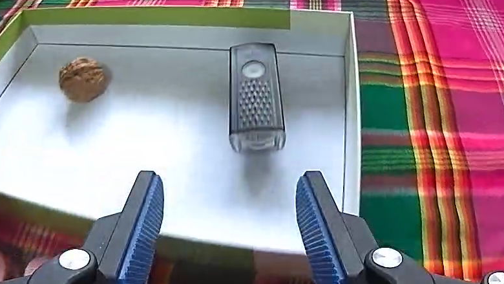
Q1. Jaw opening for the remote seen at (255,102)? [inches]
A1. 1.0 in.

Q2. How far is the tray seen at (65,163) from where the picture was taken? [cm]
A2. 21.3 cm.

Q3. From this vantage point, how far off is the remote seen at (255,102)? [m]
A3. 0.200 m.

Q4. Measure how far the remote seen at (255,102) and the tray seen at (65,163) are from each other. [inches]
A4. 4.5 in.

